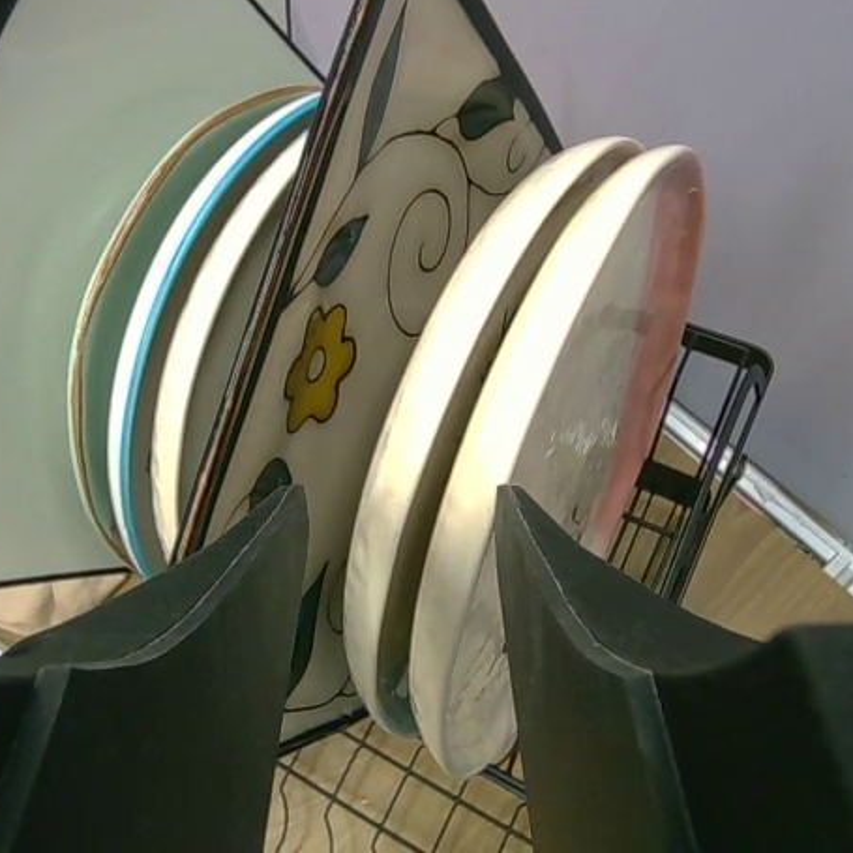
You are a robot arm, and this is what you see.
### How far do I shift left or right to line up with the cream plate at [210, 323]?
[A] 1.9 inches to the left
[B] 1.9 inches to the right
A

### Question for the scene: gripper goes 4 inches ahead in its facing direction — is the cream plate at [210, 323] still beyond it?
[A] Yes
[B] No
B

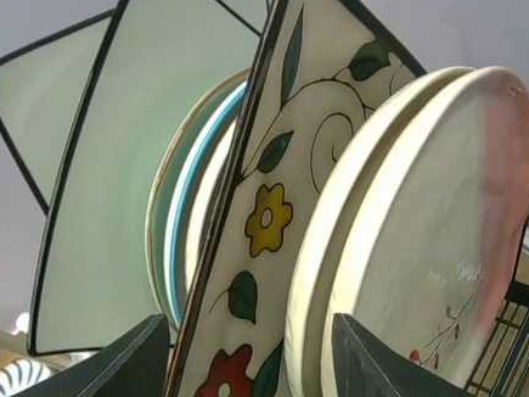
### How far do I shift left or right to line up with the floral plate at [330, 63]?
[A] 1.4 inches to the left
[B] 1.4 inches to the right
B

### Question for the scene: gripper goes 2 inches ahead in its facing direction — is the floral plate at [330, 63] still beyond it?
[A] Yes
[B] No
A

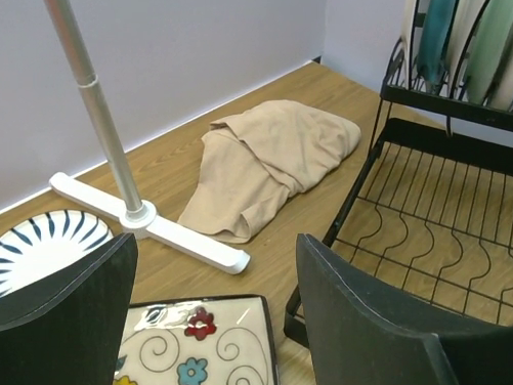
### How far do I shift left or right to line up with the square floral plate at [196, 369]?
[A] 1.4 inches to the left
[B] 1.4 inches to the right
A

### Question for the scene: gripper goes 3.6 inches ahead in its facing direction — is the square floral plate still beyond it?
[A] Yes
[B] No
B

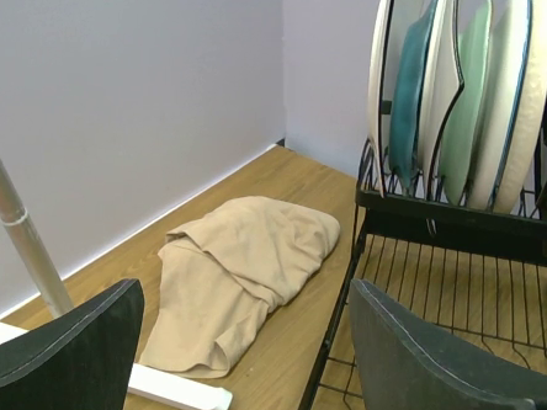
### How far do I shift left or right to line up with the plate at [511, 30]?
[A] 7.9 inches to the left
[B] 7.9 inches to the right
B

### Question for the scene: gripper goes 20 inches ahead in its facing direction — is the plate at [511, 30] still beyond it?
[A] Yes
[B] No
B

